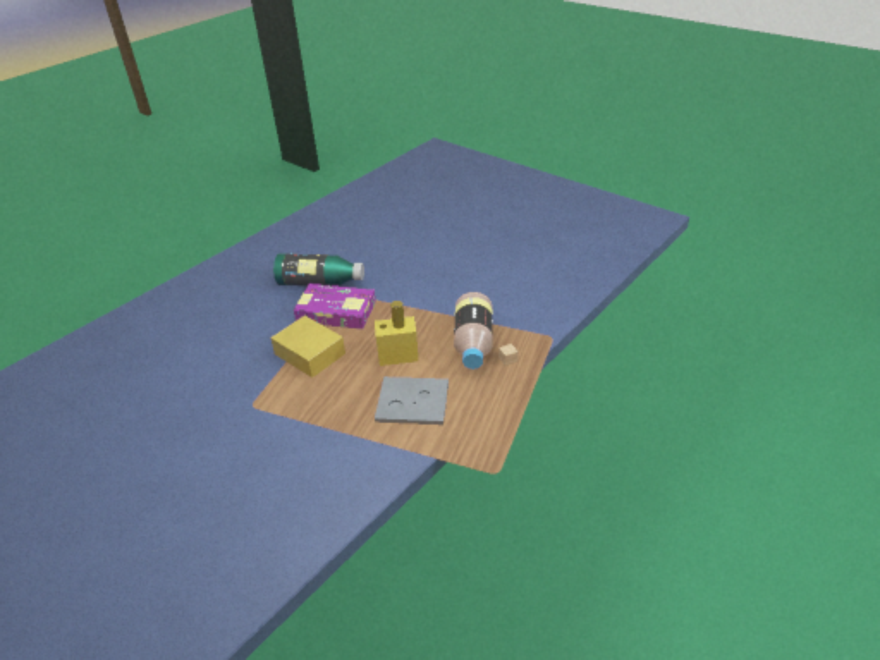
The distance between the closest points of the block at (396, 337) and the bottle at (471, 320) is 55 mm.
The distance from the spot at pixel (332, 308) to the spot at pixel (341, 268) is 93 mm.
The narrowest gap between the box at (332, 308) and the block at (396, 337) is 61 mm.
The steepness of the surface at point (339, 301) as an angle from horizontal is 0 deg.
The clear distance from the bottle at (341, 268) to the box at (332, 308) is 11 mm.
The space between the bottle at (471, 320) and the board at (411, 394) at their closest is 30 mm.
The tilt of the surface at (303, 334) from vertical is 90 deg.
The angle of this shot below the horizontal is 39 deg.
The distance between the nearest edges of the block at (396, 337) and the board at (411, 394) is 33 mm.
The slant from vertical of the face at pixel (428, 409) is 90 deg.
